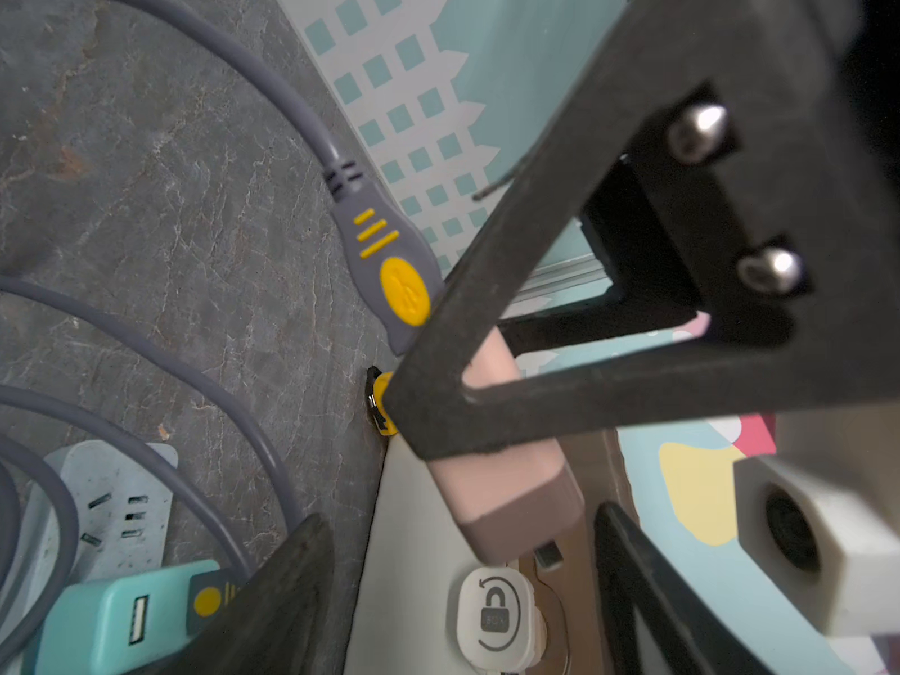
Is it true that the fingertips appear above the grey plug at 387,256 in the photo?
No
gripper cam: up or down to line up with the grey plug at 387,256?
up
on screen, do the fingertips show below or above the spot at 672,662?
Above
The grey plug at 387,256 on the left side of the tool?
Yes
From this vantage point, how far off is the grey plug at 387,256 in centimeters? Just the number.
7.7
